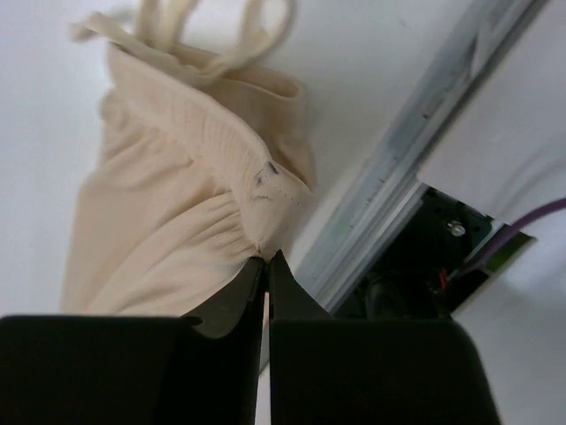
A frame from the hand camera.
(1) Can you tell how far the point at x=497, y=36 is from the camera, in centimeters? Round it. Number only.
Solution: 23
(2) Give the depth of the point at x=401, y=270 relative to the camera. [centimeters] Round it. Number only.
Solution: 30
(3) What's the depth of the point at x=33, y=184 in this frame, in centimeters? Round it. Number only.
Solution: 29
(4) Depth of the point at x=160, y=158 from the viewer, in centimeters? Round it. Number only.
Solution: 25
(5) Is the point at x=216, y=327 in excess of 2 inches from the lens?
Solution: Yep.
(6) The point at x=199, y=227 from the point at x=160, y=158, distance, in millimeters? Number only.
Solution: 74
